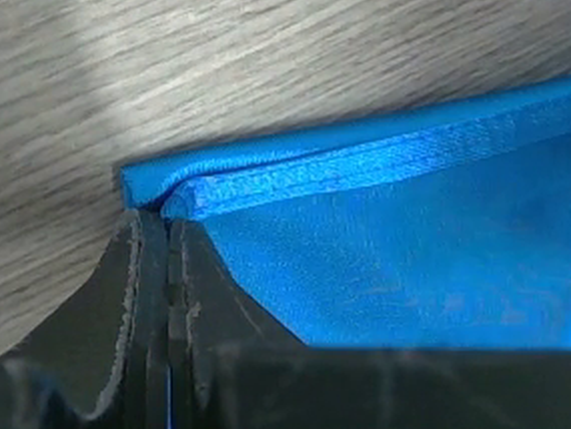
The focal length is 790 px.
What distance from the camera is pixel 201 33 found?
14.7 centimetres

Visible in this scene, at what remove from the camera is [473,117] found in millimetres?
178

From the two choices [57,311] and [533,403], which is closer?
[533,403]

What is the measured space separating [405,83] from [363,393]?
144 mm

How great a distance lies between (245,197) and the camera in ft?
0.522

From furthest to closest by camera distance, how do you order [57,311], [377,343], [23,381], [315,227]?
1. [377,343]
2. [315,227]
3. [57,311]
4. [23,381]

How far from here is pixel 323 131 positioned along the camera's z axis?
0.165 metres

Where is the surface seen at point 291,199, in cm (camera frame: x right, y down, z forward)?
(0.1, -0.3, 16.5)

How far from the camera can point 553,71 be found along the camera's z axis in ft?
0.625

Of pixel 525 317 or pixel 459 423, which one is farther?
pixel 525 317

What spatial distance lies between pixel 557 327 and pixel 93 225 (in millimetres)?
122

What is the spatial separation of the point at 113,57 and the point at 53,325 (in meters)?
0.064

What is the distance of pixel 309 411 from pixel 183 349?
0.054 m

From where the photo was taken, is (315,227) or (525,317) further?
(525,317)

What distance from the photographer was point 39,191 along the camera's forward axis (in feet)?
0.464

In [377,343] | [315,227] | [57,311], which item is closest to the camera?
[57,311]

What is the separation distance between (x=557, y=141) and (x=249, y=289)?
0.083 metres

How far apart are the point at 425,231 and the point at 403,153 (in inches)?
0.82

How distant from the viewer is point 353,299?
0.589 feet

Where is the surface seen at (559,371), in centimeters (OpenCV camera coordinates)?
(1.2, 0.7, 3.6)

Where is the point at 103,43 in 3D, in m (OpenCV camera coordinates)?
(-0.033, -0.031, 0.139)

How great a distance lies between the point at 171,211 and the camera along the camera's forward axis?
151mm

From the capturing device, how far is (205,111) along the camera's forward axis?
15.2 centimetres
